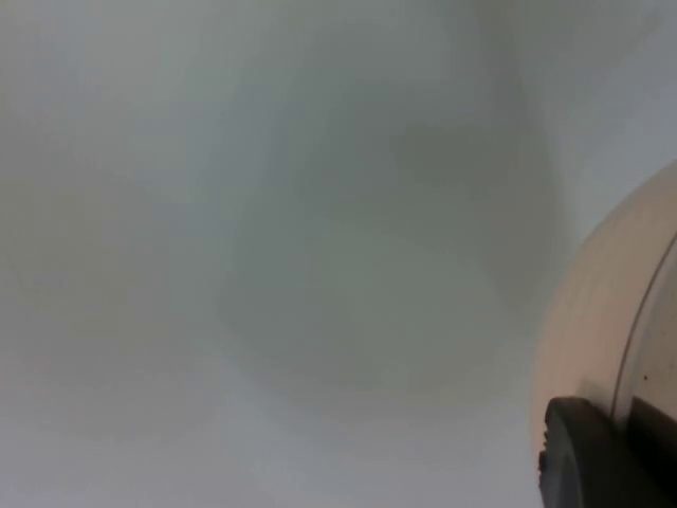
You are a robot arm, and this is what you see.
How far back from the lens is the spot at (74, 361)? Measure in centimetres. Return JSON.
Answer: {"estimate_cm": 22}
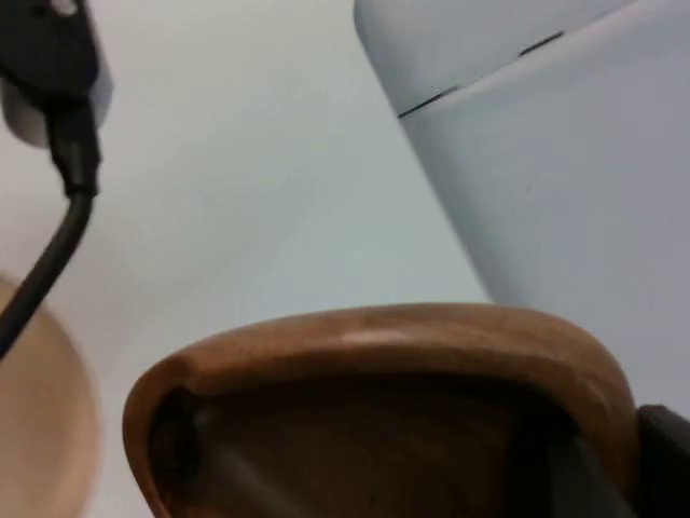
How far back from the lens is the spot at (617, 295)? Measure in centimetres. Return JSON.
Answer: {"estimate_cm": 60}
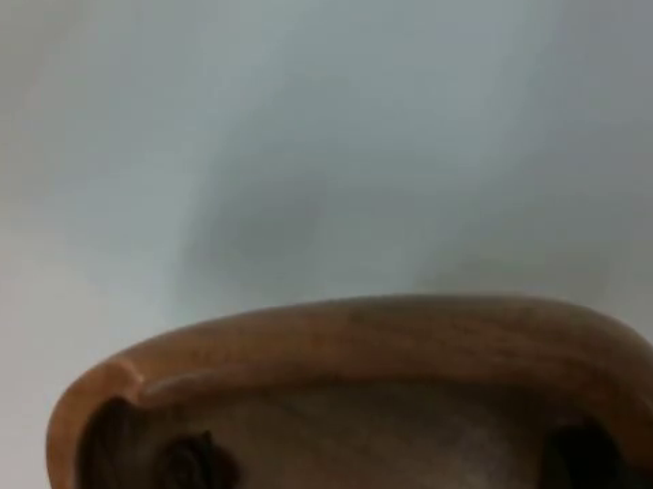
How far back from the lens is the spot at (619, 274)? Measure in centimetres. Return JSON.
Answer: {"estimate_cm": 19}
